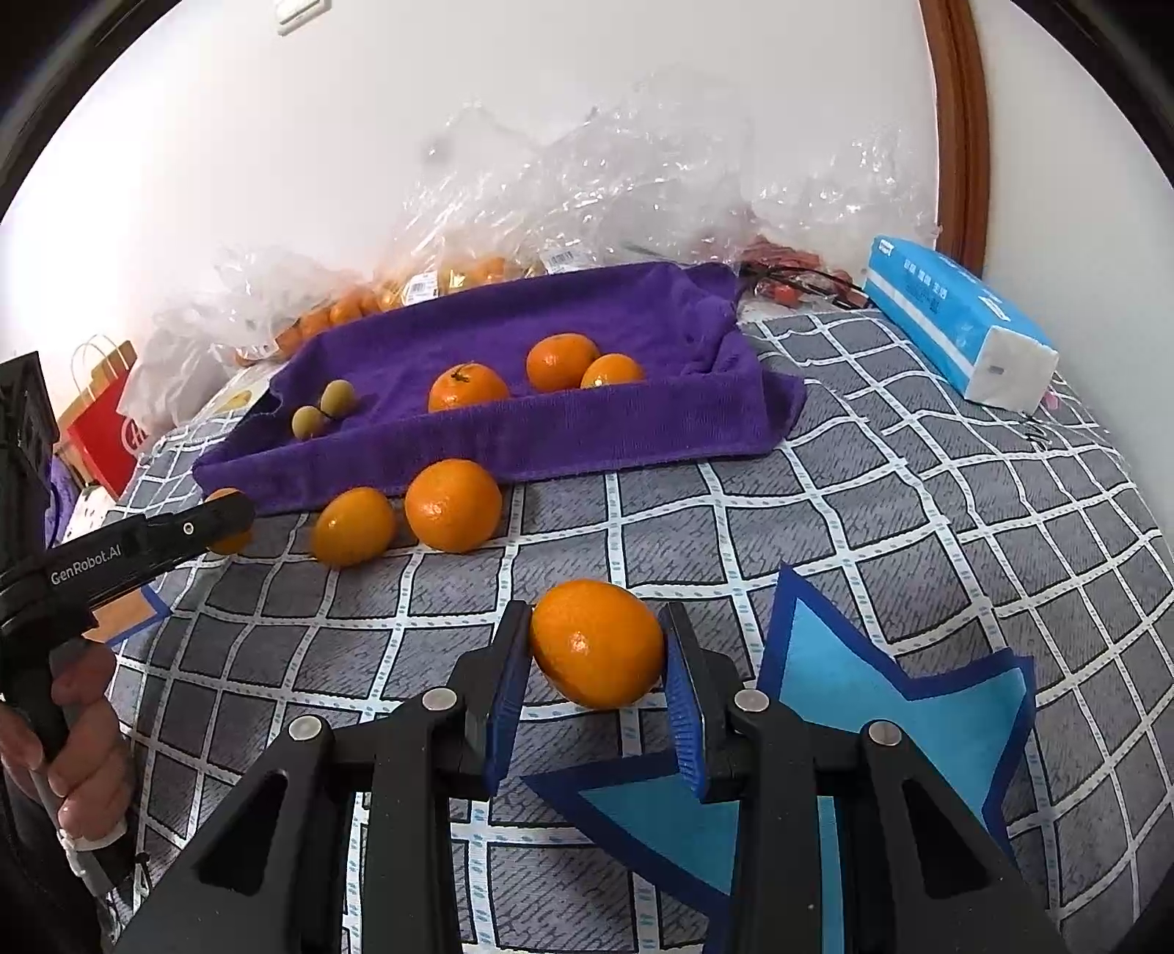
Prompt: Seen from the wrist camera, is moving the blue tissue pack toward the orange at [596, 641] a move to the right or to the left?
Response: left

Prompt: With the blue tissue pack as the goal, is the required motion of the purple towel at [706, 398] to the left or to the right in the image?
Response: right

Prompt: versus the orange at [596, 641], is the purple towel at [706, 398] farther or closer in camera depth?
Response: farther

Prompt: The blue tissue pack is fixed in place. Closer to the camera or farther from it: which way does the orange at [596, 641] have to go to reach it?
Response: farther

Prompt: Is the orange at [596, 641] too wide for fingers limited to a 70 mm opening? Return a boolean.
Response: false

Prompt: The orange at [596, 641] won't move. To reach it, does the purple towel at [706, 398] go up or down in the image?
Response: down

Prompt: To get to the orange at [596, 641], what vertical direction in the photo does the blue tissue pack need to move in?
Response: down

